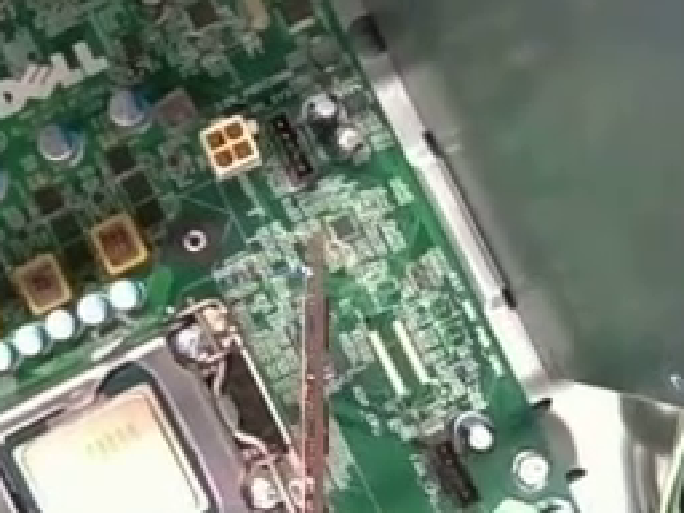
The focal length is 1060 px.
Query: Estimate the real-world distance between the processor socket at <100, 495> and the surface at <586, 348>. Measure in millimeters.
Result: 104 millimeters
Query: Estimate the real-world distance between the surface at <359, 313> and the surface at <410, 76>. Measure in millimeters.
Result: 54 millimeters
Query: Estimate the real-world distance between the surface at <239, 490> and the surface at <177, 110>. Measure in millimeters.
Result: 82 millimeters
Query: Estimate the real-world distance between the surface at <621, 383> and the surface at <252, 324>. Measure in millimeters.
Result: 78 millimeters
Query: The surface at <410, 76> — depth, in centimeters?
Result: 23.9 centimeters
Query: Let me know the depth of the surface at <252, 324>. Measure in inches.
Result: 9.1 inches
